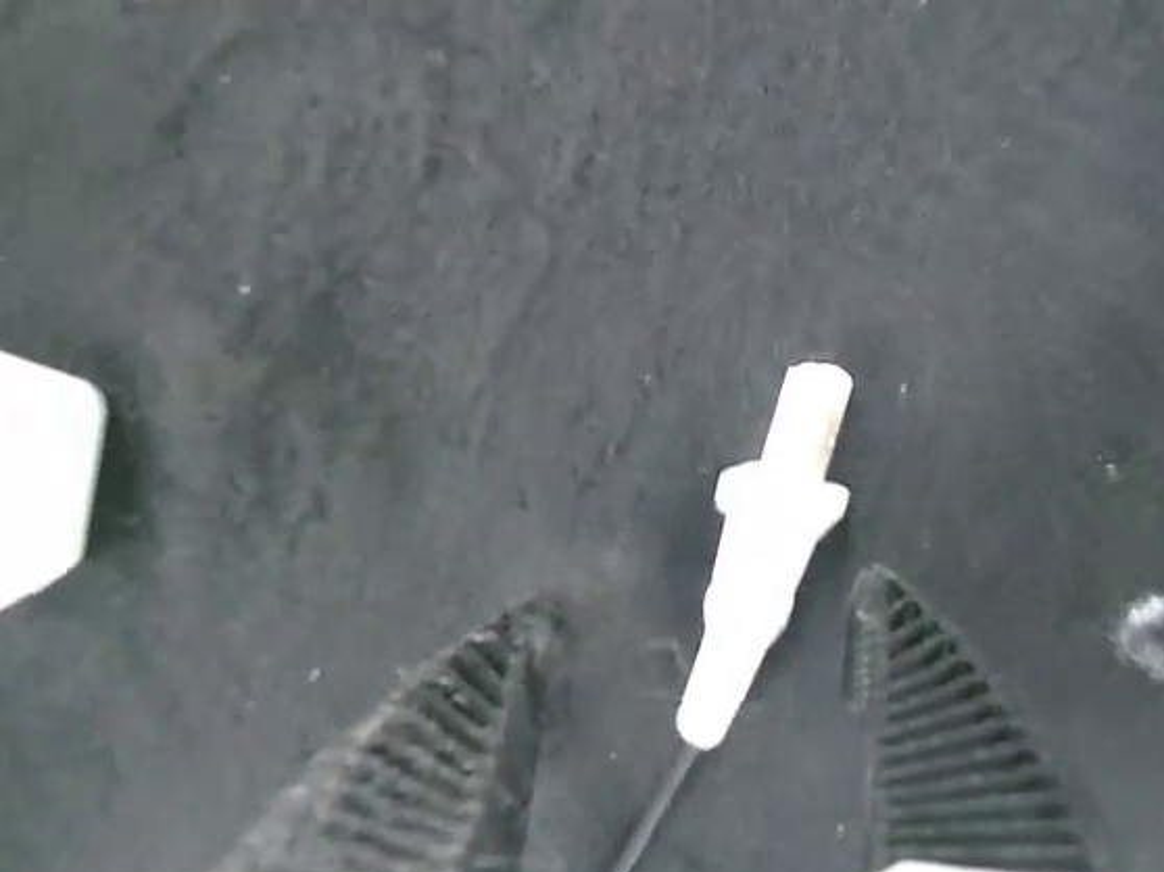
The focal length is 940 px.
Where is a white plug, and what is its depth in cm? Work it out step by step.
Position in the image: (768, 547)
Edge pixels: (691, 670), (845, 372)
Apparent size = √((845 − 691)² + (670 − 372)²) = 335 px
Physical size ≈ 5.0 cm
Depth = focal length × physical size / apparent size = 940 × 5.0 / 335 = 14.0 cm
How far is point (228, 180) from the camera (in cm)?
12.5
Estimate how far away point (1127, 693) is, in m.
0.145
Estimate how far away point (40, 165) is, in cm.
12.4
